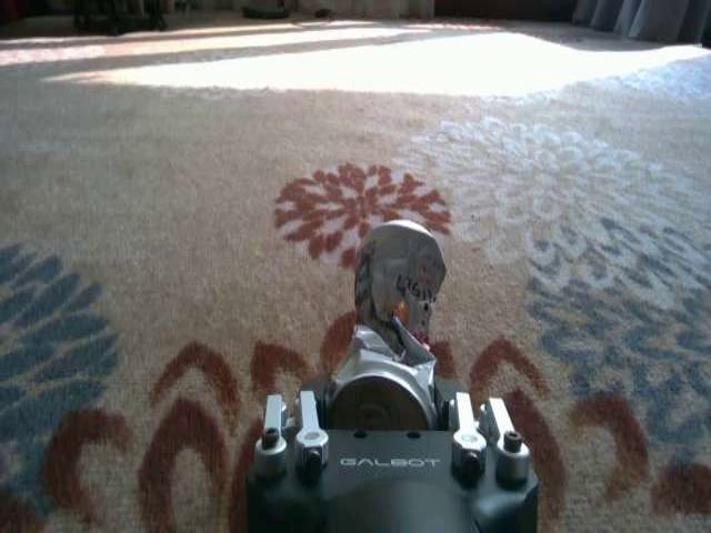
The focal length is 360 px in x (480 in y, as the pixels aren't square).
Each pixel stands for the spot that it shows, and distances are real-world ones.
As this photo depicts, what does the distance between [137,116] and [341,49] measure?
0.686 m

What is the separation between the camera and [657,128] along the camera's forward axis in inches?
26.04

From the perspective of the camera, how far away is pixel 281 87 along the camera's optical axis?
0.792 m

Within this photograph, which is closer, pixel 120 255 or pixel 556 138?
pixel 120 255

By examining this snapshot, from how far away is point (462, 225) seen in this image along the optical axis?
399mm

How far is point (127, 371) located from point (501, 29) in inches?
70.35

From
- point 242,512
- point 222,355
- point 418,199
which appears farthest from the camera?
point 418,199

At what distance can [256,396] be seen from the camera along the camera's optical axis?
238 millimetres

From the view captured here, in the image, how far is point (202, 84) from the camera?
2.566 feet

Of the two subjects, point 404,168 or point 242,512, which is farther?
point 404,168

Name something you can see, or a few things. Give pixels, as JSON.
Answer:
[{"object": "crumpled wad", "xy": [398, 272]}]

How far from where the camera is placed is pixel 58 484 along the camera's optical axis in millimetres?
197

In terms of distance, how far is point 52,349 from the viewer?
0.863 ft

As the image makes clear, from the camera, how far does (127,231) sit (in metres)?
0.373

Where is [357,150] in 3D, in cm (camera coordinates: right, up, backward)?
(-0.2, 13.7, -54.4)

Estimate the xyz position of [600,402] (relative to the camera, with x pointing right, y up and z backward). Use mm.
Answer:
(166, -67, -244)

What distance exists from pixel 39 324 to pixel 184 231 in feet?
0.436

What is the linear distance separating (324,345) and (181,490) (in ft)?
0.375
